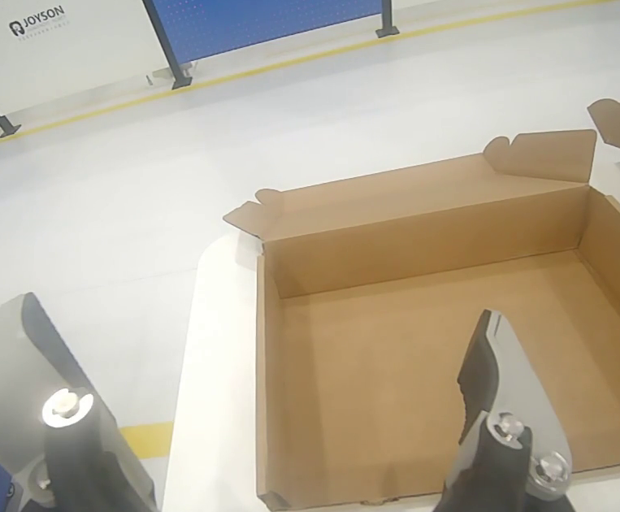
Tell me how far it is between the point at (x=90, y=293) and the point at (x=276, y=475). (in m)
Answer:
About 1.60 metres
Tell me how far it is between the point at (x=71, y=284) and the point at (x=296, y=393). (in m)
Answer:
About 1.66 metres
Tell me how far it is between the point at (x=210, y=145) and the point at (x=6, y=280). (in m)
Answer:
About 1.25 metres
